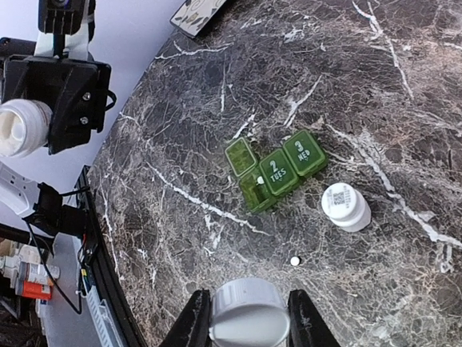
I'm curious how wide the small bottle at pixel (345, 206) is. Probably around 2.7 cm.
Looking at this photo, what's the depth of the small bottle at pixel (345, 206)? Maybe 17.3 cm.
